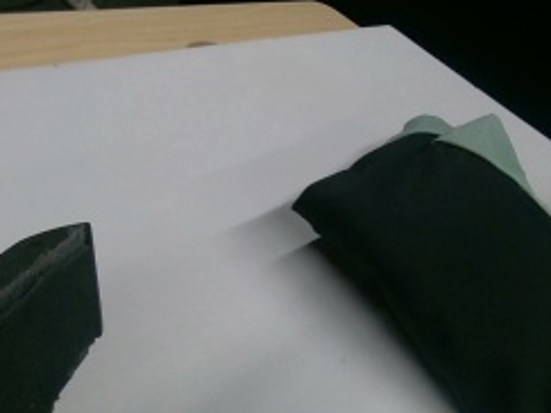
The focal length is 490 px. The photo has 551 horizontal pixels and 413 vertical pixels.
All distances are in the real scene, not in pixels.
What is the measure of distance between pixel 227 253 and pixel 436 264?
0.101 m

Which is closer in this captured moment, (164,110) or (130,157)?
(130,157)

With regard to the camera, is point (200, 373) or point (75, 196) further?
point (75, 196)

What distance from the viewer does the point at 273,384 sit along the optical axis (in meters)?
0.207

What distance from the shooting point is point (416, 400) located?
0.222 meters

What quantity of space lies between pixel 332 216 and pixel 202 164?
0.096 metres

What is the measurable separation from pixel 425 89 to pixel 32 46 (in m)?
0.342

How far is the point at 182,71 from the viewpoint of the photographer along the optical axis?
358 mm

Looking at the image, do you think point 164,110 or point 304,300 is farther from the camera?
point 164,110

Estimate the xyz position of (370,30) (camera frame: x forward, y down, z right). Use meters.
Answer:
(0.546, -0.196, 0.107)

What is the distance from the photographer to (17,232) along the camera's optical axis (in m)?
0.222

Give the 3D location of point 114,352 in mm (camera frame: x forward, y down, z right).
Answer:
(196, 58, -63)

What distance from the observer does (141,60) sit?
0.351 metres

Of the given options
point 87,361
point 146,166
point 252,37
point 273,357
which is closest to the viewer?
point 87,361

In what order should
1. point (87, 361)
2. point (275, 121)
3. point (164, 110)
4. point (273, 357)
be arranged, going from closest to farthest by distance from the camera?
point (87, 361)
point (273, 357)
point (164, 110)
point (275, 121)

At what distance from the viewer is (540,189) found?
41.3cm

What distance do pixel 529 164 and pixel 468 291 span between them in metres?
0.279

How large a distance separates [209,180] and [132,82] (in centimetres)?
9.8

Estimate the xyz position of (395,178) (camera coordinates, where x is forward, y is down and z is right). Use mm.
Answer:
(250, -14, 62)

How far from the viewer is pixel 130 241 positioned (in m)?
0.238

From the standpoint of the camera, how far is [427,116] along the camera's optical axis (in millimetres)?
338

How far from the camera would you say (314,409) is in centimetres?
20.4

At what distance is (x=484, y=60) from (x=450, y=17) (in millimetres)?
149
